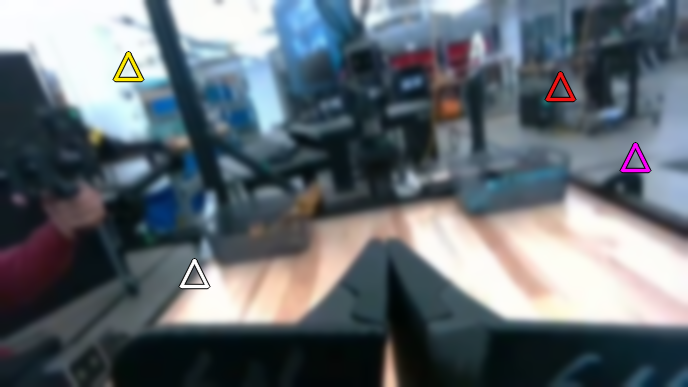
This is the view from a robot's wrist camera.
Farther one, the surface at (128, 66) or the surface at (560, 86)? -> It would be the surface at (560, 86).
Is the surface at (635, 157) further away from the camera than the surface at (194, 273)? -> yes
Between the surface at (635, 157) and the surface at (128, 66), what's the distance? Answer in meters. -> About 4.82 m apart.
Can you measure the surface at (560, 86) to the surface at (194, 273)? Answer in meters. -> About 4.86 m, straight-line.
